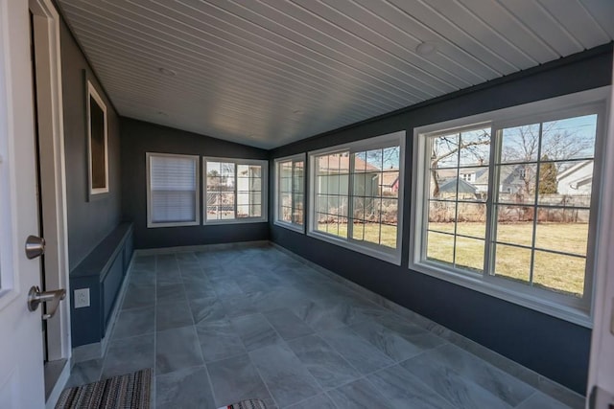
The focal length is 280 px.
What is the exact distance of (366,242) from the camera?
3.89 metres

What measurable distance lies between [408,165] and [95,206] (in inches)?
139

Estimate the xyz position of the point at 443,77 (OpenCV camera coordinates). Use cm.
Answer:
(114, -106, 236)

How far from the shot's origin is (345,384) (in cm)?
208

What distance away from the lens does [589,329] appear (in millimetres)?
1850

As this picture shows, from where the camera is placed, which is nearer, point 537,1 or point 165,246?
point 537,1

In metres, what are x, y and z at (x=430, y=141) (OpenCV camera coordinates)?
(1.31, -0.67, 3.02)

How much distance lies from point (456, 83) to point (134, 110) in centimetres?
483

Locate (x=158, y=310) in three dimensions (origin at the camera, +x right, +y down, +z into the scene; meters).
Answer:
(-1.68, 1.21, 3.22)

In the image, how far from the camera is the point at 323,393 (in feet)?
6.53

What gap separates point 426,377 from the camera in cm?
216

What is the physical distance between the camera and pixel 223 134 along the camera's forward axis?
18.8 feet

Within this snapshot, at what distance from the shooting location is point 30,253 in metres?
0.86

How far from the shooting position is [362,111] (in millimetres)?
3422

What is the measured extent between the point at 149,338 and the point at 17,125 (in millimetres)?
2419

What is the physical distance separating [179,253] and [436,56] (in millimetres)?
5618

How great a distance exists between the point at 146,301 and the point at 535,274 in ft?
13.1

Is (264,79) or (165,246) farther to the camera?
(165,246)

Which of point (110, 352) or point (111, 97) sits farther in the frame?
point (111, 97)

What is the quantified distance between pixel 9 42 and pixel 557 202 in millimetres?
2972

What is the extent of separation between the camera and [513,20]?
162 centimetres

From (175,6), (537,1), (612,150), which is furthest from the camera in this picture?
(175,6)

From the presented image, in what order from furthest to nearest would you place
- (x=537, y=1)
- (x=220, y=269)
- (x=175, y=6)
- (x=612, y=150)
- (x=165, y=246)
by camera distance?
(x=165, y=246) → (x=220, y=269) → (x=175, y=6) → (x=537, y=1) → (x=612, y=150)
